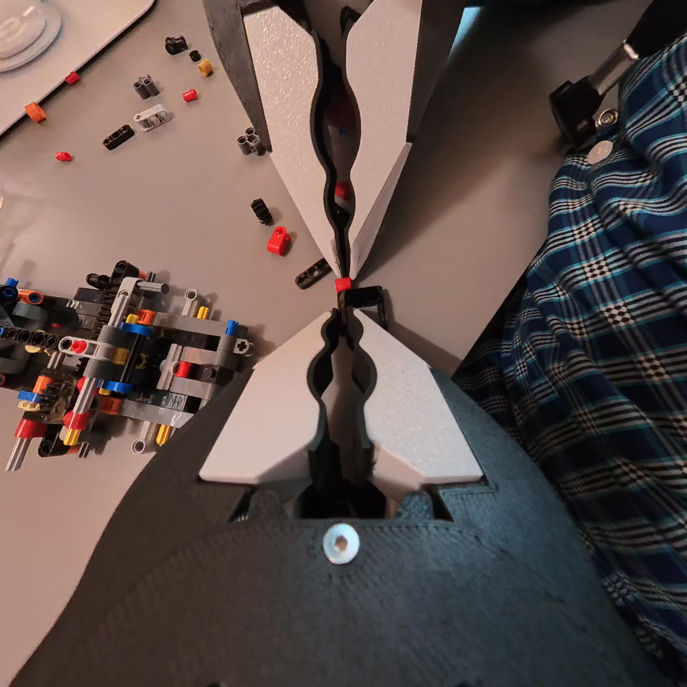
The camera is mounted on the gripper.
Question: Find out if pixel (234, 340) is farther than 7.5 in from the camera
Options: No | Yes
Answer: No

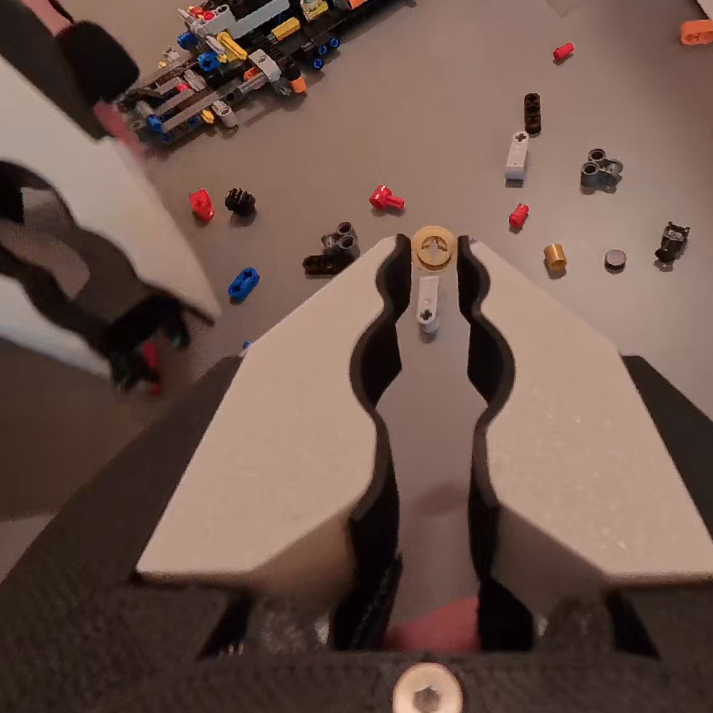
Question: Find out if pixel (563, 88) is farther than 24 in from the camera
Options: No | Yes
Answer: No

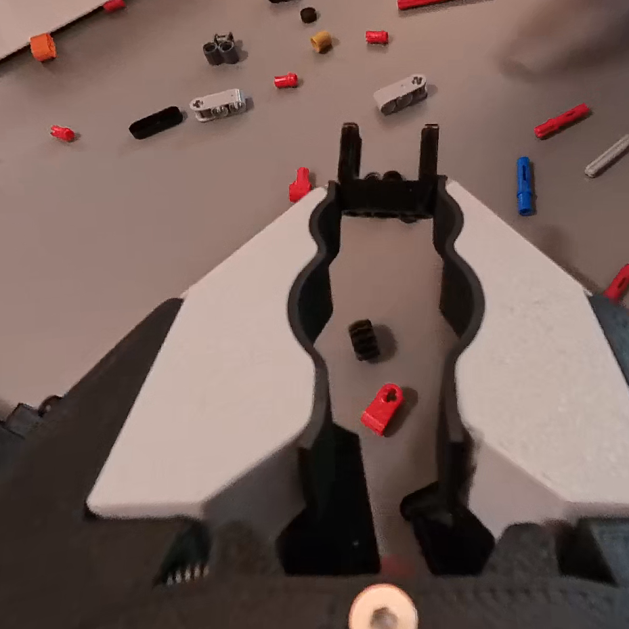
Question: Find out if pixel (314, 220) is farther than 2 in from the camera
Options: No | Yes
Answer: Yes

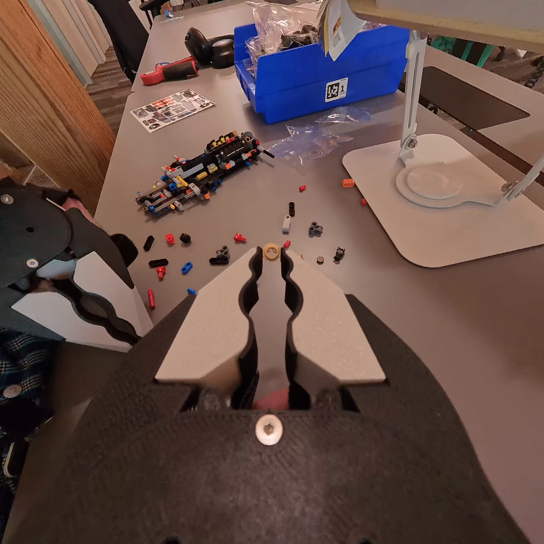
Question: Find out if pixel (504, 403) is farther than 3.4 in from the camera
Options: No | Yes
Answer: Yes

